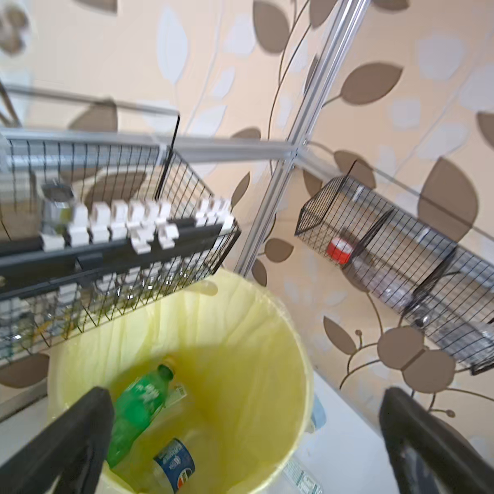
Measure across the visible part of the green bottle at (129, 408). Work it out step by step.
Real size: about 6.3 cm
Edges: (117, 399), (150, 425)
Size in the image = sqrt((150 - 117)^2 + (425 - 399)^2) = 42 px
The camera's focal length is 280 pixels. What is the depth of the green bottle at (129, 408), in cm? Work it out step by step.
Depth = focal length * real size / size in the image = 280 * 6.3 / 42 = 42.0 cm
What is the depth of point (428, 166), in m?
0.517
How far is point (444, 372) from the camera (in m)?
0.587
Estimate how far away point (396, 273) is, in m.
0.477
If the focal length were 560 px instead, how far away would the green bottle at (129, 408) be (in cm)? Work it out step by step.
Depth = focal length * real size / size in the image = 560 * 6.3 / 42 = 84.0 cm
